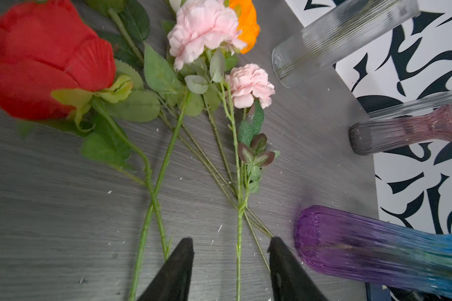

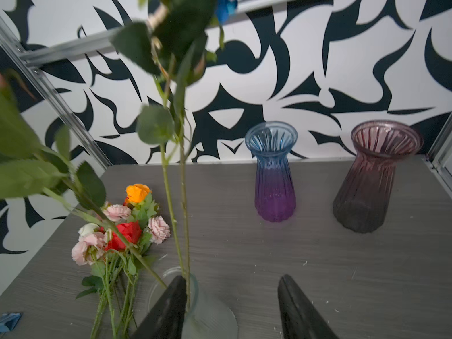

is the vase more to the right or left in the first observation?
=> Right.
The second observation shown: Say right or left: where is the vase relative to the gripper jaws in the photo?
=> Right.
